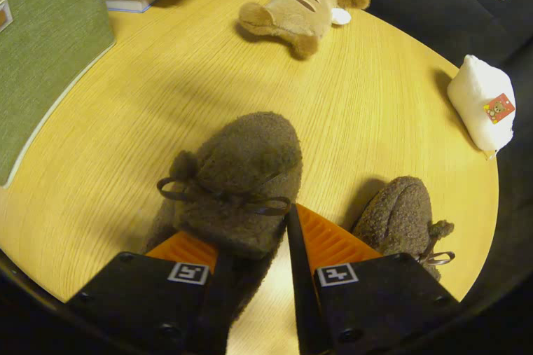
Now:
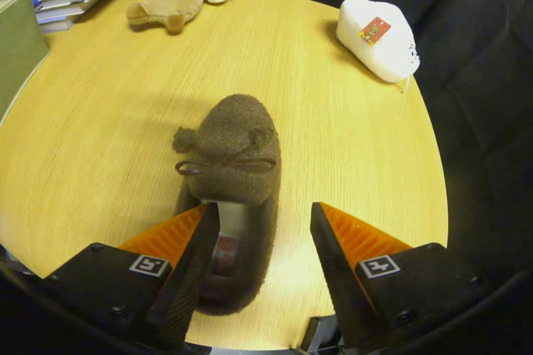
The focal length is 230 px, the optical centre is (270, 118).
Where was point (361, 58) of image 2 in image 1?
[468, 124]
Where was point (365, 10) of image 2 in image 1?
[489, 80]
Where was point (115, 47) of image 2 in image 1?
[221, 57]
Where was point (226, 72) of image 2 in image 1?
[367, 126]
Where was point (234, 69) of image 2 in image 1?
[374, 123]
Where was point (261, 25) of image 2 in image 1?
[386, 65]
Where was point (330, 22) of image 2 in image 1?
[437, 70]
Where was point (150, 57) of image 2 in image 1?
[276, 87]
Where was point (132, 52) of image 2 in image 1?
[248, 72]
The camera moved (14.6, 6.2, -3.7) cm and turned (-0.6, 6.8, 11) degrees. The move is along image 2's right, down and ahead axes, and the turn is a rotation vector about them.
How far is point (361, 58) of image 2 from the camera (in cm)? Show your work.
In image 1: (468, 124)
Lens distortion: too large to triangulate
Depth by eye: about 34.7 cm
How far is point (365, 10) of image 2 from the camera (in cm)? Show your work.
In image 1: (489, 80)
Lens distortion: too large to triangulate
Depth by eye: about 30.8 cm
